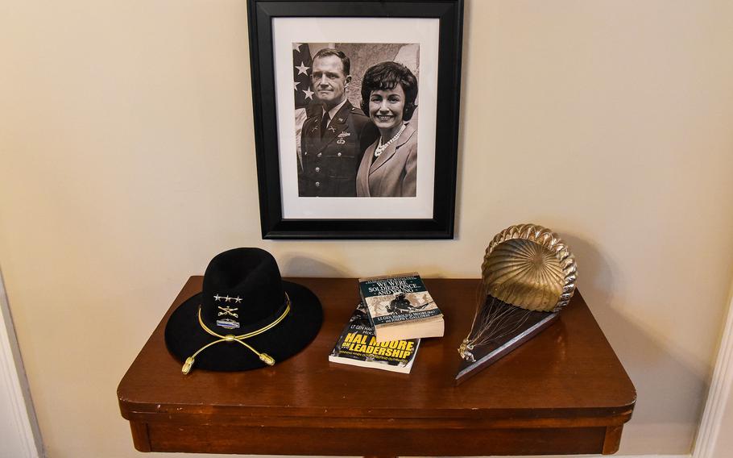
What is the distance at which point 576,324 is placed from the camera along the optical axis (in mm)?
1092

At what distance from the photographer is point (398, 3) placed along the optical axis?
1.07 m

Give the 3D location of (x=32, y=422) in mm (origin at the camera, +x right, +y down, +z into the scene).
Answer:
(-881, 511, 1444)

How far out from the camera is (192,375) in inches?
37.1

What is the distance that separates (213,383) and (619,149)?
0.95 metres

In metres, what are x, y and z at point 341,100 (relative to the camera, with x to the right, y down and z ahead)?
(-0.05, -0.27, 1.14)

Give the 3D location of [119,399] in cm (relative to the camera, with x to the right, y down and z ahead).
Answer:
(-41, 28, 90)

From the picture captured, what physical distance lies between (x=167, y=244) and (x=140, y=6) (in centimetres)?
51

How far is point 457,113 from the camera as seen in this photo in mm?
1132

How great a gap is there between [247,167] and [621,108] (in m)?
0.81

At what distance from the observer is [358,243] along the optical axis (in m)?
1.27

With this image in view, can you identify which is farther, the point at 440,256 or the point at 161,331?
the point at 440,256

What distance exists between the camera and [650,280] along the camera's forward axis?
1301 mm

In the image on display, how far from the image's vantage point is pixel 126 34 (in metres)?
1.10

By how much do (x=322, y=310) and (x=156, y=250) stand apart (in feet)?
1.45

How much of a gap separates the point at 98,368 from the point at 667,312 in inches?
56.2

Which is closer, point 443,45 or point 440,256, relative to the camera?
point 443,45

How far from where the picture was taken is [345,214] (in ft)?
4.01

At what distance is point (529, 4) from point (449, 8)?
16cm

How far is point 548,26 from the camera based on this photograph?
110 centimetres
